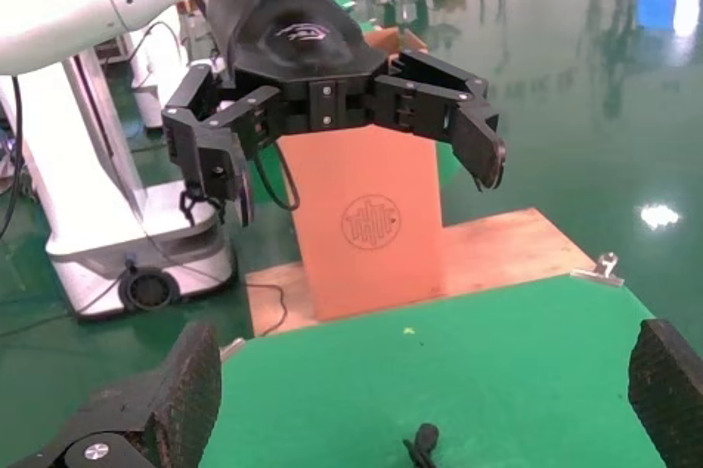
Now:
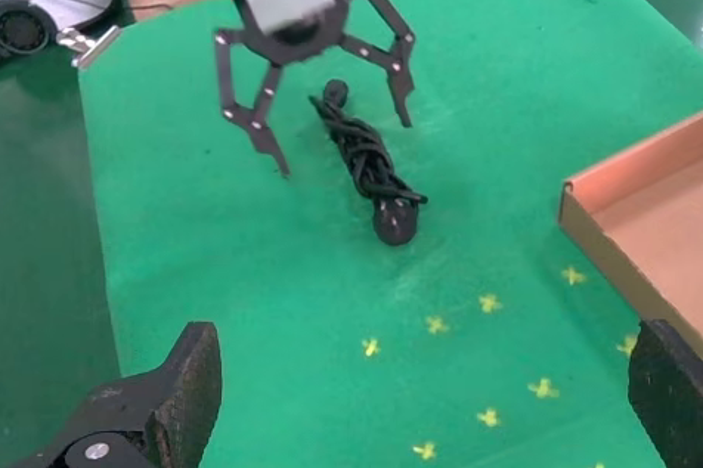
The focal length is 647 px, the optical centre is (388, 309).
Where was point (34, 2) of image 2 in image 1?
[167, 270]
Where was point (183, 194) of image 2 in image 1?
out of view
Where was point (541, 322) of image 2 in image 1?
out of view
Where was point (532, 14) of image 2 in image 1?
[610, 379]
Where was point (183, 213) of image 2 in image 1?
out of view
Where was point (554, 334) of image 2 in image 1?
out of view
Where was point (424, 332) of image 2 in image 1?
out of view
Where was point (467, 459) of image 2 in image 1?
out of view
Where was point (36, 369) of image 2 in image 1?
out of view
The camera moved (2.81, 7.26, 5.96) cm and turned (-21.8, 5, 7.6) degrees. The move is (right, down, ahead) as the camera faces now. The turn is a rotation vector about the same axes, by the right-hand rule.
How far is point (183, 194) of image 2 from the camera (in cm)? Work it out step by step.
In image 1: out of view, so can't triangulate
Estimated depth: about 55.3 cm
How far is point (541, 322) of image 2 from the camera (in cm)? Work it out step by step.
In image 1: out of view, so can't triangulate
Estimated depth: about 46.7 cm
